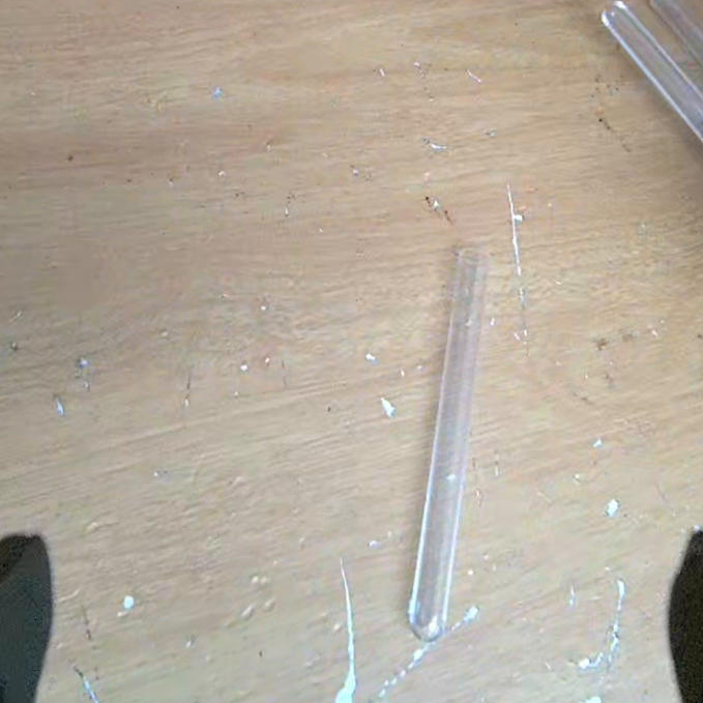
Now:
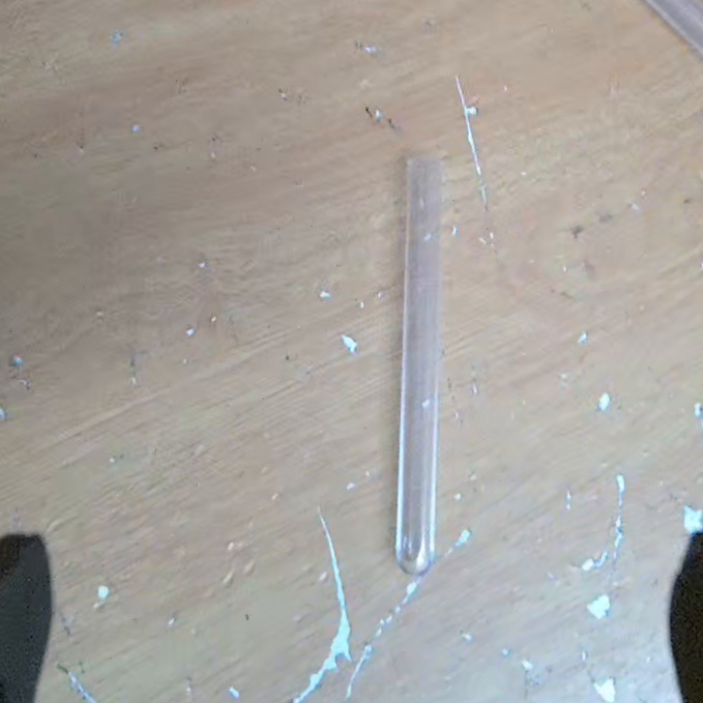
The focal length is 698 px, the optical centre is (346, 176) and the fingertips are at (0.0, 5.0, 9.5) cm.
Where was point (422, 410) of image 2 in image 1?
[447, 483]
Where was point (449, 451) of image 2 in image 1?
[468, 527]
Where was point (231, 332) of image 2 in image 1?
[281, 375]
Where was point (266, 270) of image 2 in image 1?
[320, 324]
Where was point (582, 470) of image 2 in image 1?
[587, 569]
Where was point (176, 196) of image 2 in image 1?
[249, 241]
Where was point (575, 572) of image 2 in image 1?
[571, 667]
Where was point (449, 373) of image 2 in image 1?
[475, 452]
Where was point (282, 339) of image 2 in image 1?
[326, 390]
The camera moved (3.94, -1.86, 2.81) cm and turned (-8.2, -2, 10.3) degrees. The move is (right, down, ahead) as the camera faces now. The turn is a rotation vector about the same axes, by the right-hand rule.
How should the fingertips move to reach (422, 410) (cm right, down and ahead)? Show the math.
Same point in image 1: (447, 483)
Lens distortion: small
Without the rotation = (447, 483) rotated by (8.2, 2, -10.3) degrees = (509, 349)
Shift in x = 509 − 422 = 87 px
Pixels from centre = 509 − 346 = 163 px
Depth = (focal length × move right − pixels from centre × move ahead) / shift = (698 × 3.94 − 163 × 2.81) / 87 = (2750.12 − 458.03) / 87 = 2292.09 / 87 = 26.3 cm
Right of the camera ≈ 2.8 cm
Down from the camera ≈ 8.2 cm
From the fingertips = (right, down, depth) − fingertips = (2.8, 8.2, 26.3) − (0.0, 5.0, 9.5) = (2.8, 3.2, 16.8) cm
Between the fingers? no
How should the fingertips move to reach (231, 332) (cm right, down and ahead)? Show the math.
Same point in image 1: (281, 375)
Lens distortion: small
Without the rotation = (281, 375) rotated by (8.2, 2, -10.3) degrees = (334, 277)
Shift in x = 334 − 231 = 103 px
Pixels from centre = 334 − 346 = -12 px
Depth = (focal length × move right − pixels from centre × move ahead) / shift = (698 × 3.94 − (-12) × 2.81) / 103 = (2750.12 − (-33.72)) / 103 = 2783.84 / 103 = 27.0 cm
Right of the camera ≈ -4.5 cm
Down from the camera ≈ 5.7 cm
From the fingertips = (right, down, depth) − fingertips = (-4.5, 5.7, 27.0) − (0.0, 5.0, 9.5) = (-4.5, 0.7, 17.5) cm
Between the fingers? no
